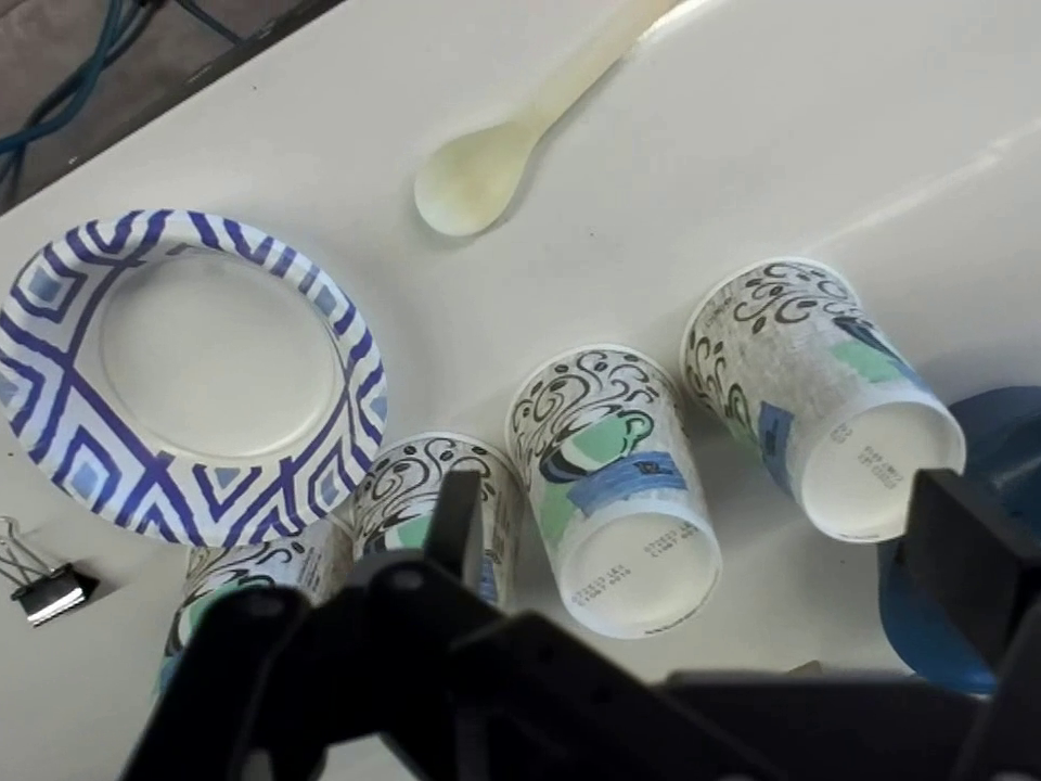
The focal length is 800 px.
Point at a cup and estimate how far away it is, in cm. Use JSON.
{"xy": [595, 435], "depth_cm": 31.5}
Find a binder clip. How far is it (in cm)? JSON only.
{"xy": [51, 592], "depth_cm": 39.2}
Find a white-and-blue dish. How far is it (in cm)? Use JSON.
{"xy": [191, 378], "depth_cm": 35.6}
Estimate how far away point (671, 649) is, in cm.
46.9
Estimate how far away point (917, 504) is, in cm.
15.6
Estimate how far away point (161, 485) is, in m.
0.36
